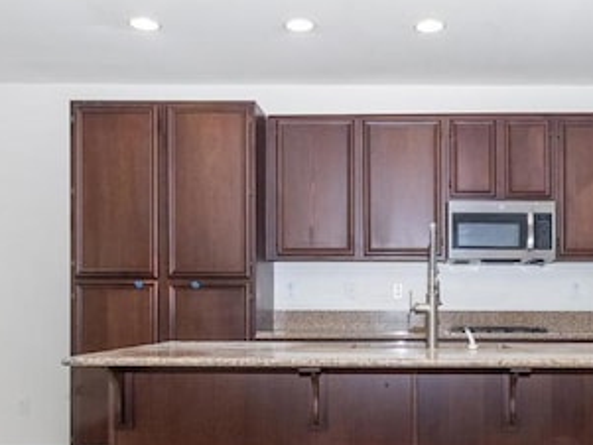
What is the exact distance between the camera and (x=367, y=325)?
17.3 feet

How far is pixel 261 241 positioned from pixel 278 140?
72 centimetres

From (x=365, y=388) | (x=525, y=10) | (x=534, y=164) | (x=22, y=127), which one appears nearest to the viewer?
(x=365, y=388)

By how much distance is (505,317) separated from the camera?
202 inches

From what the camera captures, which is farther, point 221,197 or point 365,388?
point 221,197

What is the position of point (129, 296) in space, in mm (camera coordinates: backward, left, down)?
(-4987, 1099, 507)

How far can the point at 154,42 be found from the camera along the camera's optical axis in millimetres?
4756

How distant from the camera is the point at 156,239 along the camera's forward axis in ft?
16.4

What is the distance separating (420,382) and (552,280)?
2797mm

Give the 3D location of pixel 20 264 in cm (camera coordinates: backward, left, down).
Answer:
(-569, 202, 34)

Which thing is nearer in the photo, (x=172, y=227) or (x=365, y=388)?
(x=365, y=388)

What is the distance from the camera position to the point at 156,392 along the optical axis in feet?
9.55

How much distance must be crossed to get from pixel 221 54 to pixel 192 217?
1.08 m

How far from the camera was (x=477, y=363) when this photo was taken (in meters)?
2.52

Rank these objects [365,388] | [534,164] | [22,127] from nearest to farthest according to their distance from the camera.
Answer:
[365,388] → [534,164] → [22,127]

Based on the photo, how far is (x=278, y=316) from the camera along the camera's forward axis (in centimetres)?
541

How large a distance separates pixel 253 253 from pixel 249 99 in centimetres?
130

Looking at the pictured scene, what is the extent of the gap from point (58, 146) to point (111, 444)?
3310 mm

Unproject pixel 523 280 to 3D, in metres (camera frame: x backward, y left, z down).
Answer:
(-5.19, -1.69, 0.43)

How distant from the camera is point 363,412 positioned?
2778 mm

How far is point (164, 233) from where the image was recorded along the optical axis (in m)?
4.98

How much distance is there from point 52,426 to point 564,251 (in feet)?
13.0
